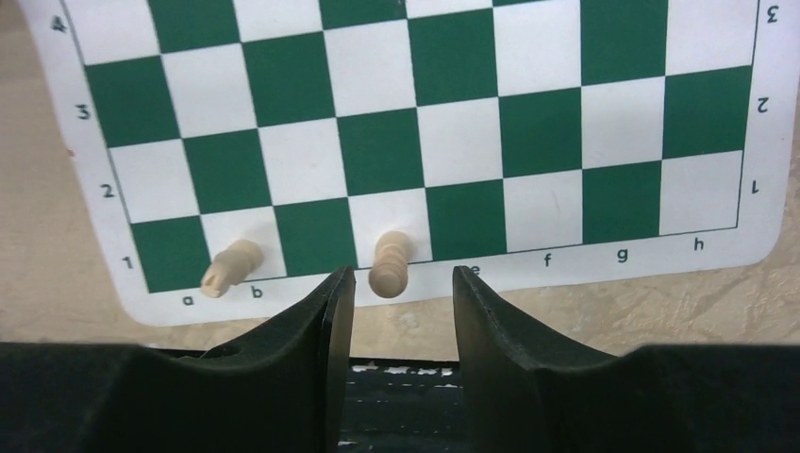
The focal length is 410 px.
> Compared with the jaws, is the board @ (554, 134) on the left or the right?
Right.
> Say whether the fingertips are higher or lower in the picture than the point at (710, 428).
Higher.
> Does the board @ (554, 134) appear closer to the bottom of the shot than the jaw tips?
No.
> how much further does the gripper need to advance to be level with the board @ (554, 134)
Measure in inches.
2.8 inches.
